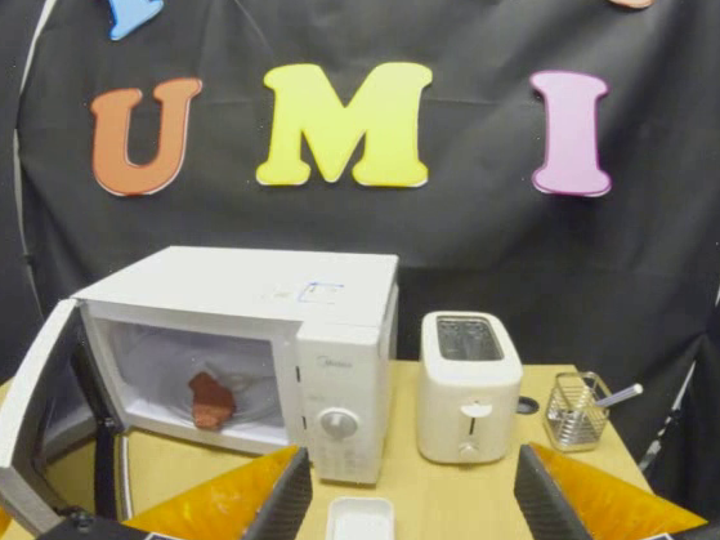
distance camera to the spot at pixel (519, 264): 817 mm
closest to lens, the white microwave seen at (332, 361) or the white toaster seen at (468, 385): The white microwave
the spot at pixel (564, 532) camera depth: 76 mm
the spot at pixel (633, 144) camera range: 699 mm
the spot at pixel (517, 281) rearward offset from the spot at pixel (171, 391): 265 mm
depth to the spot at pixel (531, 135): 747 mm
the white toaster seen at (468, 385) → the spot at pixel (531, 135) length: 594 mm
